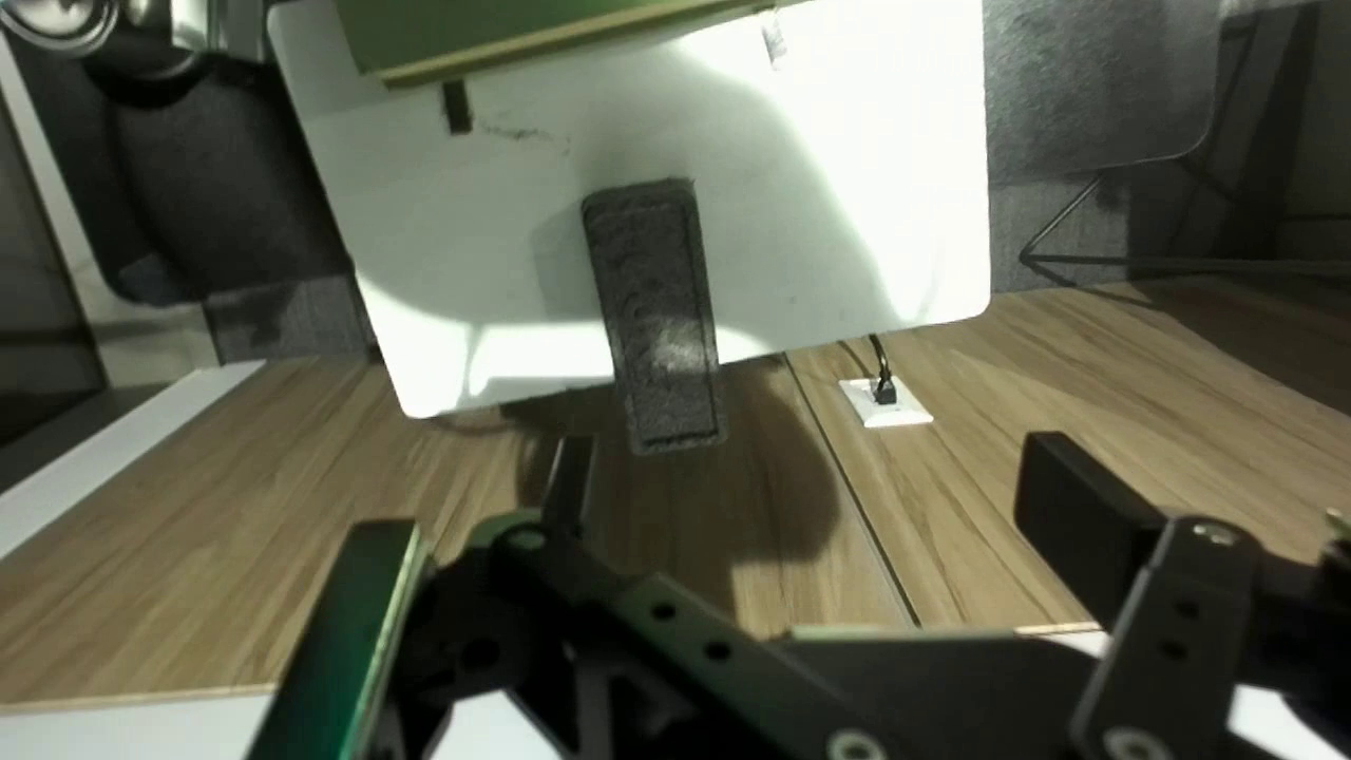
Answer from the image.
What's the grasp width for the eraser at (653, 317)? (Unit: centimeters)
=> 4.9 centimeters
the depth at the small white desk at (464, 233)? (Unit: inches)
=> 14.3 inches
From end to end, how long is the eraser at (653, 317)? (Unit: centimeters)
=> 12.5 centimeters
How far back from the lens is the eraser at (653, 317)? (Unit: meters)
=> 0.345 meters
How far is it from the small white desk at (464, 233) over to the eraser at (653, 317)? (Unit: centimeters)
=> 10.0 centimeters
